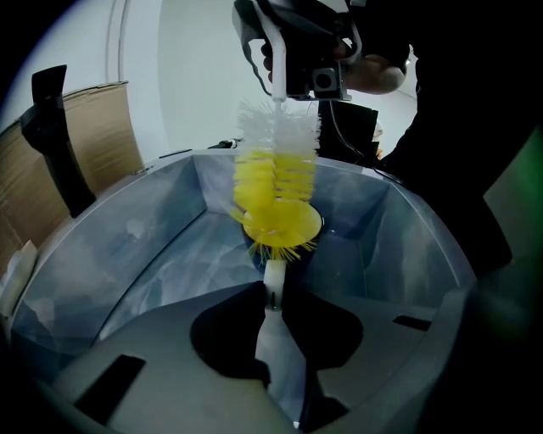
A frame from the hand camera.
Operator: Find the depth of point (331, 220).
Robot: 22.1 cm, roughly.
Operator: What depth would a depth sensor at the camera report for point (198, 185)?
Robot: Roughly 25.3 cm from the viewpoint.
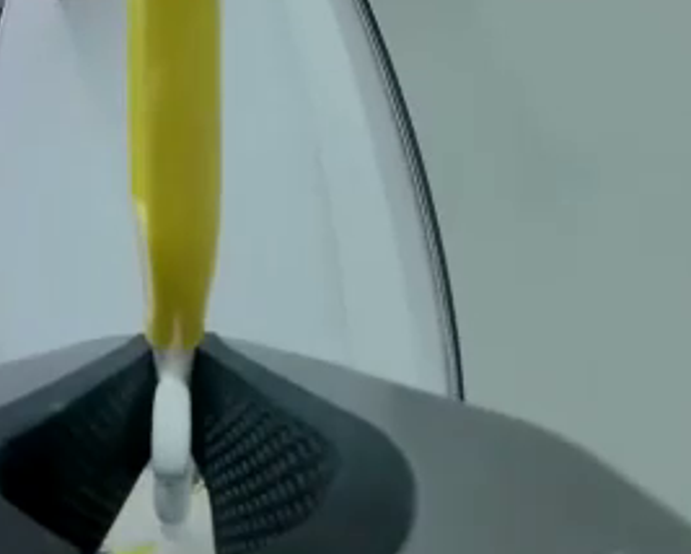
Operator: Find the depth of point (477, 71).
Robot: 73.1 cm, roughly.
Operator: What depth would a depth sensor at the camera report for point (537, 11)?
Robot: Roughly 67.5 cm from the viewpoint.
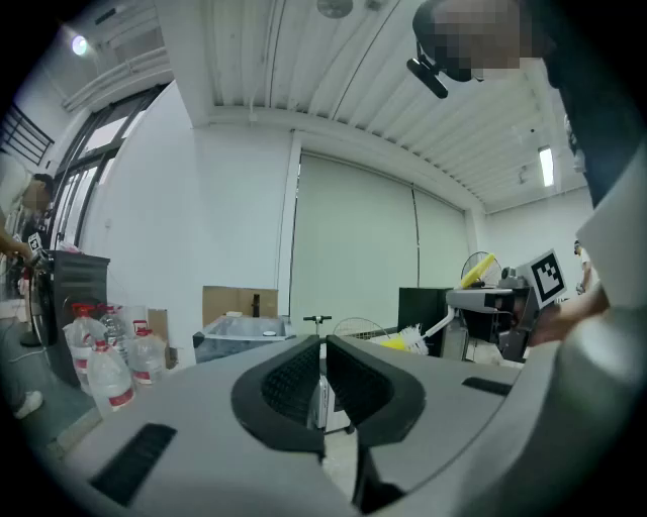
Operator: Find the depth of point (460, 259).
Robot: 239.9 cm, roughly.
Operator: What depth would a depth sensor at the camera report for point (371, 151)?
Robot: Roughly 161.1 cm from the viewpoint.
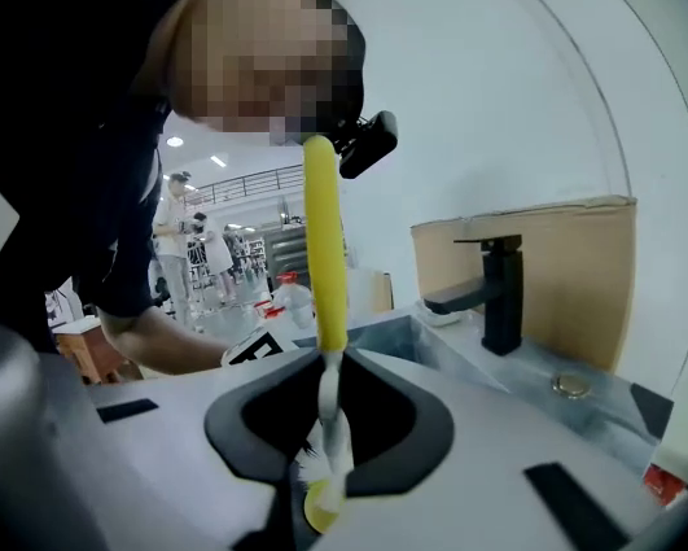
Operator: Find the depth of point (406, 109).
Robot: 52.2 cm, roughly.
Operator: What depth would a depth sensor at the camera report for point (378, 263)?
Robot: Roughly 124.6 cm from the viewpoint.
